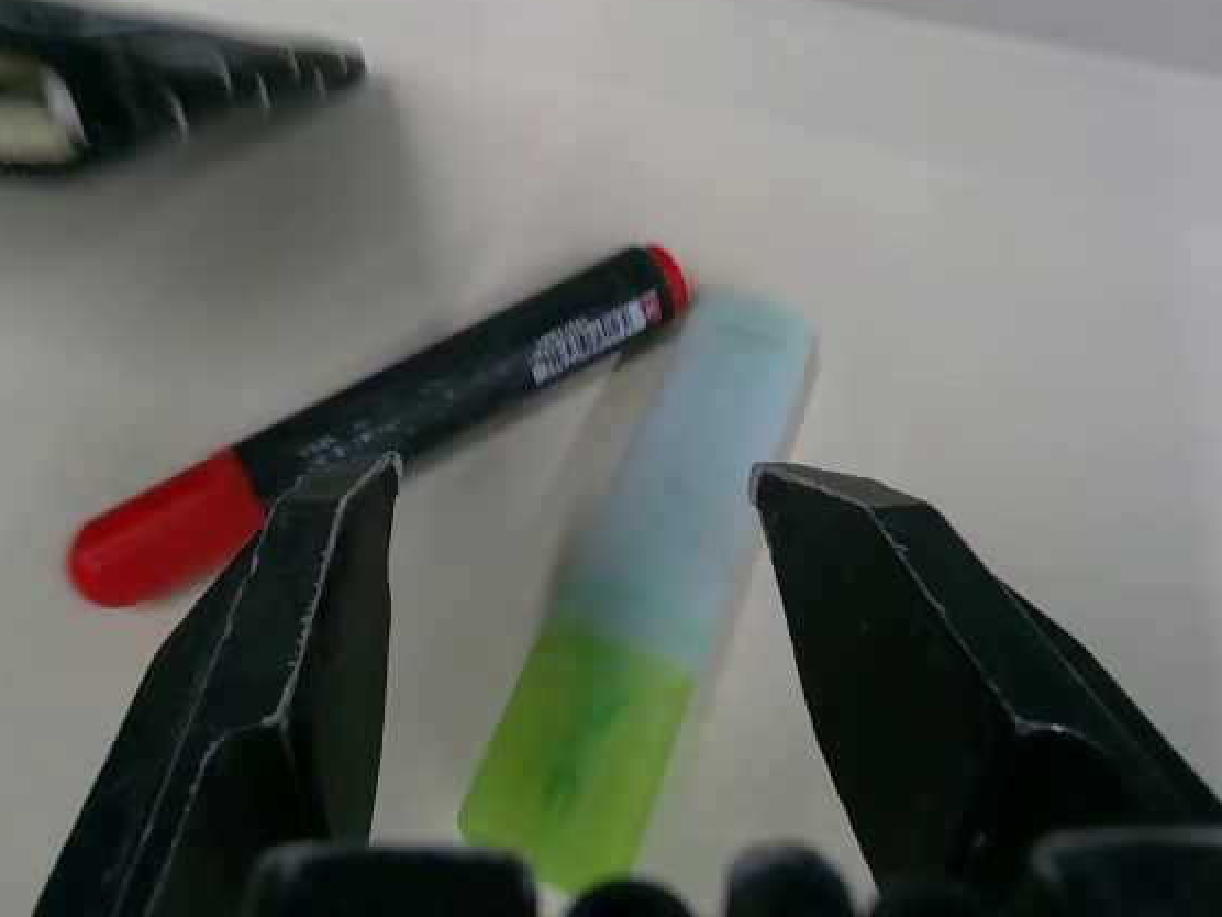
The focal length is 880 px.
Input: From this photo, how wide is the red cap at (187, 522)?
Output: Somewhere near 1.8 centimeters.
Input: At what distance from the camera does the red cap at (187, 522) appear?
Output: Estimated at 16.1 centimeters.
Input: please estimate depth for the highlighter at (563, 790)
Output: Roughly 14.0 centimeters from the viewpoint.
